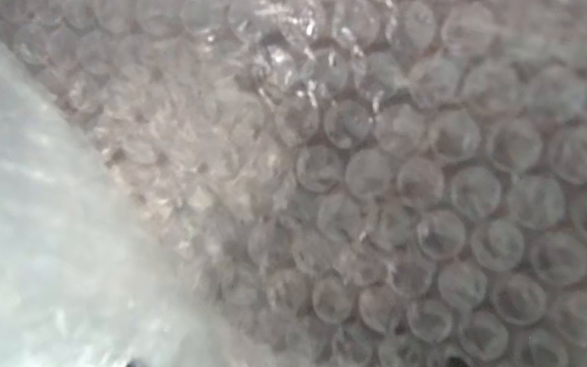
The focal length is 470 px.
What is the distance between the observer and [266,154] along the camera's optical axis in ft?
0.332

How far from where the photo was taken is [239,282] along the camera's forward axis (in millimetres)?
112

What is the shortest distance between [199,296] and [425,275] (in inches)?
2.06

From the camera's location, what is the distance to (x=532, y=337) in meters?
0.099

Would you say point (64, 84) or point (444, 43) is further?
point (64, 84)

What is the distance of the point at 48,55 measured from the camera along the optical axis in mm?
108

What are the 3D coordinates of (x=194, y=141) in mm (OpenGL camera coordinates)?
(-22, 9, -105)

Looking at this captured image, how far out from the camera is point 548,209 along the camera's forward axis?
90 millimetres

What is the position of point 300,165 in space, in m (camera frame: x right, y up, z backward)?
(0.002, 0.004, -0.100)

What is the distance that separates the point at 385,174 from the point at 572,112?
0.036 meters

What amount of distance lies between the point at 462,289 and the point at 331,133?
0.040 meters

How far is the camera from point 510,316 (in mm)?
99

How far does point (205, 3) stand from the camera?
0.310ft

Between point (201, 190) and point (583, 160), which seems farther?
point (201, 190)

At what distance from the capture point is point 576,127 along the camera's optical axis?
0.085 m

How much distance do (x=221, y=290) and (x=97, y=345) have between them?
31 mm

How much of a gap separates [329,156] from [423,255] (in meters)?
0.027

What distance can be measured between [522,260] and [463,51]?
1.58 inches

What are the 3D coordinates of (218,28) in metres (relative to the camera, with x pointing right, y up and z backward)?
(-0.016, 0.031, -0.096)

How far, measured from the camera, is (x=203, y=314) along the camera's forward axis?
116mm
